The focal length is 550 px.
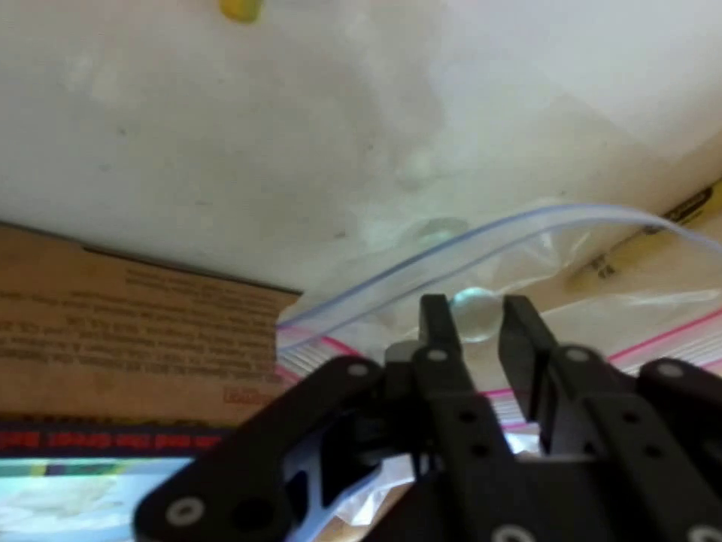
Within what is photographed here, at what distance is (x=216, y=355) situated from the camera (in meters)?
0.166

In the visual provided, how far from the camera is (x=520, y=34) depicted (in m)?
0.134

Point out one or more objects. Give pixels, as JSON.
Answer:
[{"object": "plastic bag", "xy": [591, 315]}]

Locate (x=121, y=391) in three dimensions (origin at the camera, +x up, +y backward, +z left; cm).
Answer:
(-3.1, -14.2, 6.1)

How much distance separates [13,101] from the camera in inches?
4.71

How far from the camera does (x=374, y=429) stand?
0.391ft

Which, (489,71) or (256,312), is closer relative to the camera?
(489,71)

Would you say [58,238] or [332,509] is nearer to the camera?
[332,509]

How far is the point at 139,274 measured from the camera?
0.537 ft

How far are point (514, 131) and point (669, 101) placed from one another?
0.164ft

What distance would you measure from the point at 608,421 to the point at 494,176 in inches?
3.96

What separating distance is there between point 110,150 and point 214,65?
0.035 meters

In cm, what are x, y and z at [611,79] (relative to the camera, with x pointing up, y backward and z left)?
(5.4, -15.3, -7.0)

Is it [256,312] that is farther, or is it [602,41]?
[256,312]

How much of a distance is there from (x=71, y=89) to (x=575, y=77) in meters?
0.126

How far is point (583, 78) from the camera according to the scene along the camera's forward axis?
151 millimetres

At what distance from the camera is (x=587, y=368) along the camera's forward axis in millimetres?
120

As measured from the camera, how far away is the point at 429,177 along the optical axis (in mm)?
171
